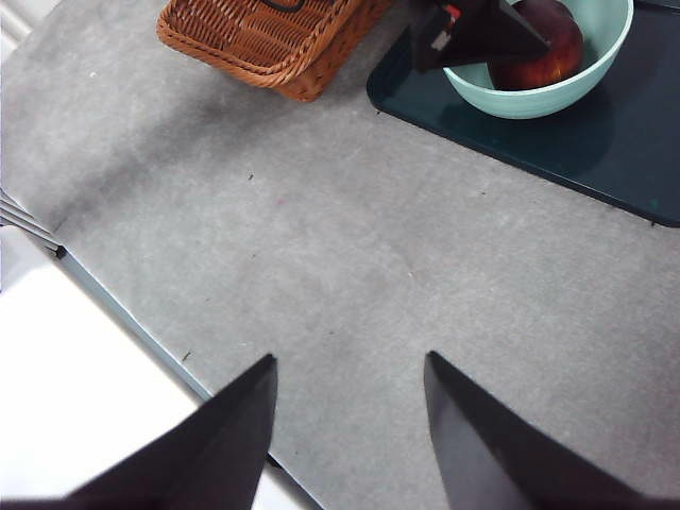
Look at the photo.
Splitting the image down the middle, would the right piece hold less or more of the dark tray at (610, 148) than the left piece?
More
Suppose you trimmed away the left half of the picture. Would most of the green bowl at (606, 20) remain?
Yes
